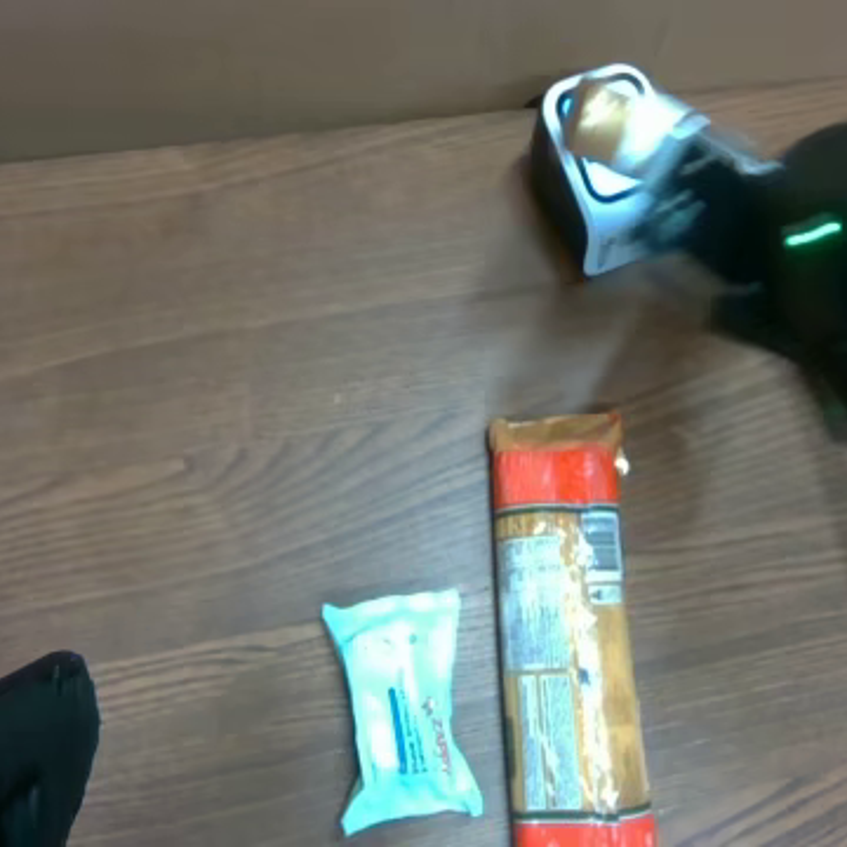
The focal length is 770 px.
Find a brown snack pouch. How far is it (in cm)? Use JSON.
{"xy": [582, 798], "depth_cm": 43.4}
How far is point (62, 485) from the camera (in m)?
0.498
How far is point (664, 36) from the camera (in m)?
0.608
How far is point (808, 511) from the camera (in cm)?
55.1
